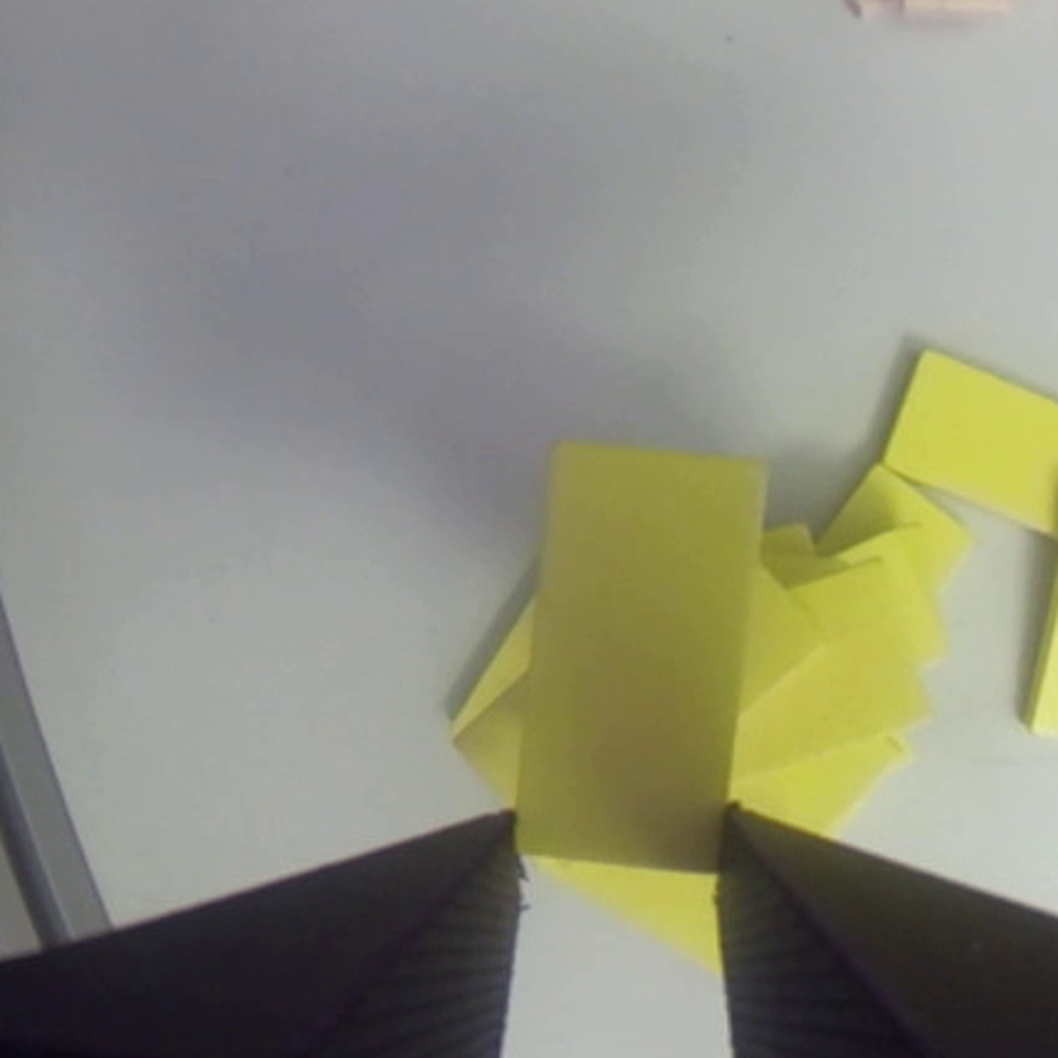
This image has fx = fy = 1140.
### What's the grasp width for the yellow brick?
2.4cm

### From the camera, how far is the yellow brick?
12.8cm

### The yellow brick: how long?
4.8cm

